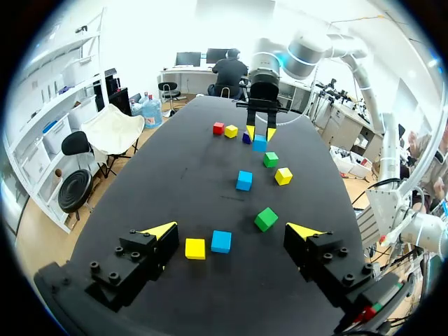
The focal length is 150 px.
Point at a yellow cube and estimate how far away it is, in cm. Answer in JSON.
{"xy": [283, 175], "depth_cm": 34.4}
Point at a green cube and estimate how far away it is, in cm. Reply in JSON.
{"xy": [267, 217], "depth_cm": 26.0}
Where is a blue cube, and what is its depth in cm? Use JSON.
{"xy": [221, 238], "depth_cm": 22.3}
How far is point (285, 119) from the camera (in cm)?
67.6
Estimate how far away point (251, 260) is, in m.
0.22
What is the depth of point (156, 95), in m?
2.42
